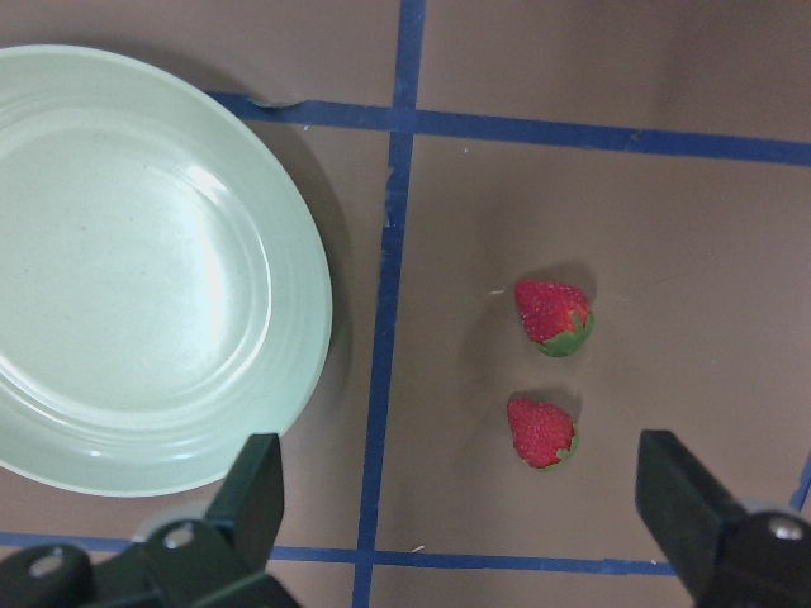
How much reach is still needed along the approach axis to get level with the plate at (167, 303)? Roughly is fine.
Around 11 centimeters
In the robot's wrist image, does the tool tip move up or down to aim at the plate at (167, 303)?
Up
